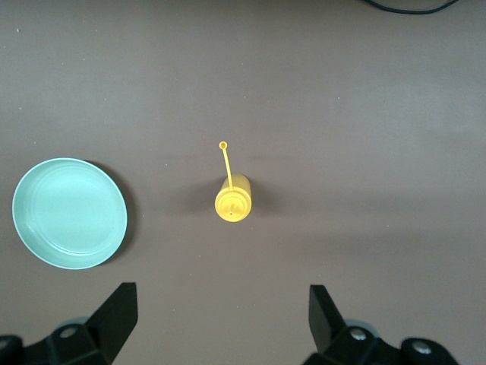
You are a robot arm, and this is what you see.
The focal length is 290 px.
### Does the extended centerline of the gripper come within 0.7 cm of the yellow squeeze bottle? Return a boolean.
False

### How deep is the yellow squeeze bottle relative to the fingertips, in the gripper's pointing direction (centimetres)?
Approx. 20.8 cm

